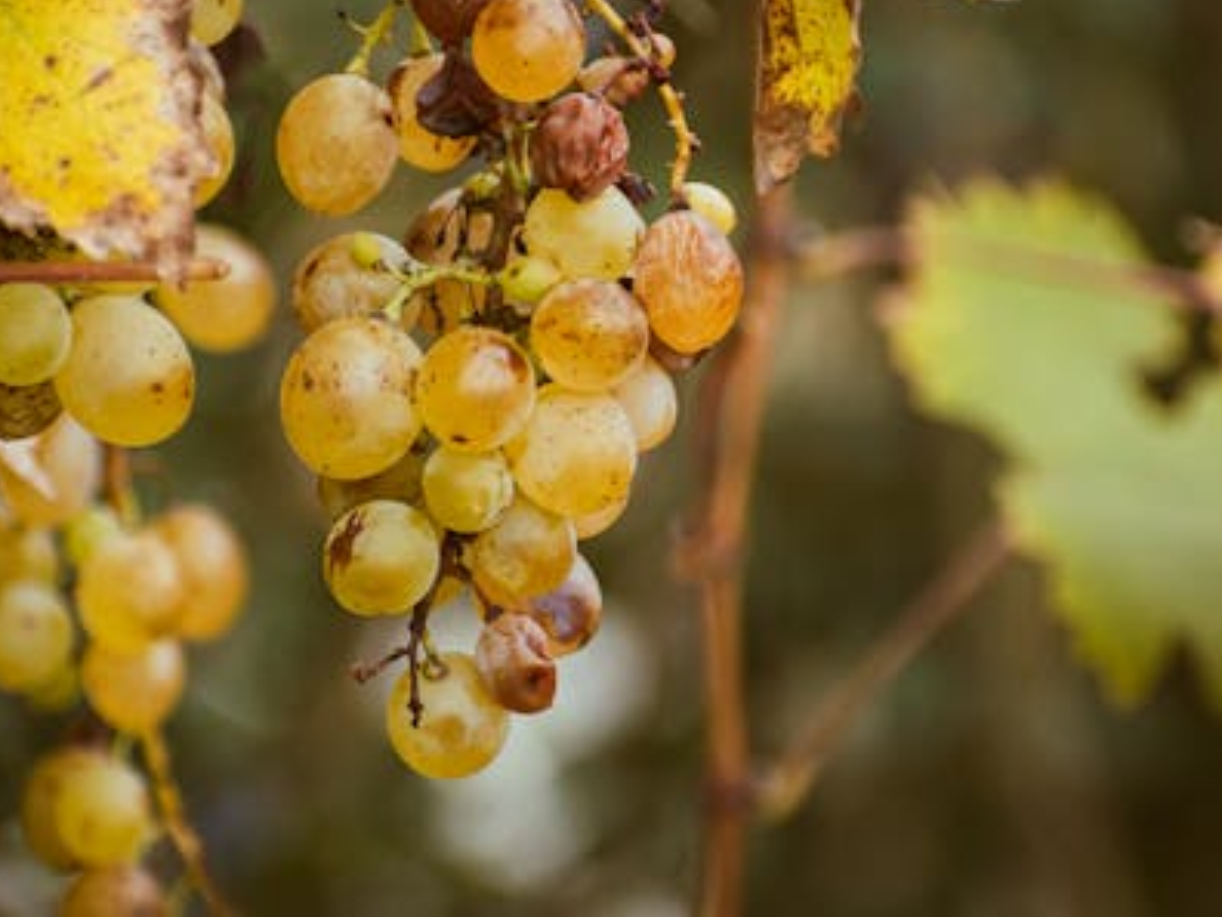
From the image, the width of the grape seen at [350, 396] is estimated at 16 millimetres.
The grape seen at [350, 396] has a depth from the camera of 313 millimetres.
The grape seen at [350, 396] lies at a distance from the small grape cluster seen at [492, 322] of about 18 millimetres.
